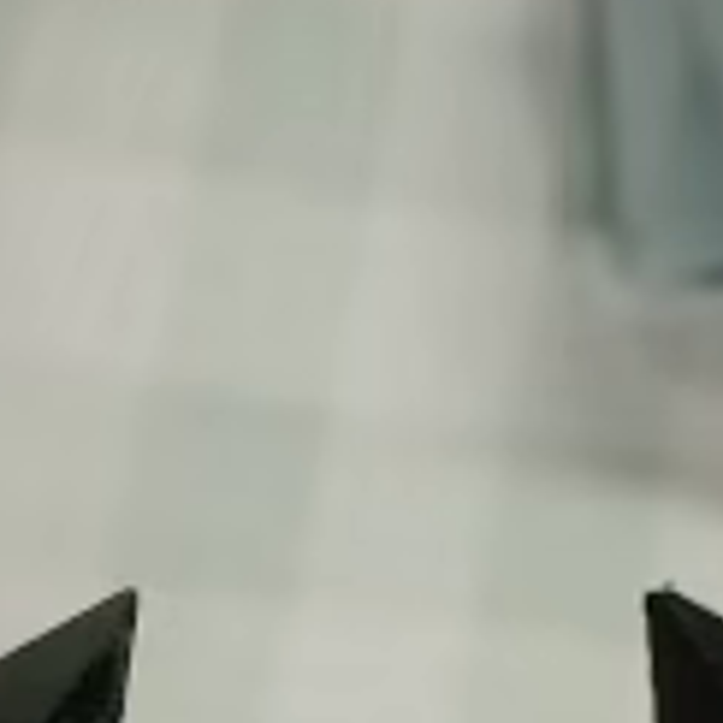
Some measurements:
How far back from the lens is pixel (411,32) in inches?
12.3
distance from camera to pixel (583,417) in inches?
12.5
Depth estimate for pixel (139,311), please. (in inches)
12.0
Looking at this photo, what's the depth of pixel (180,334) in inches?
12.0
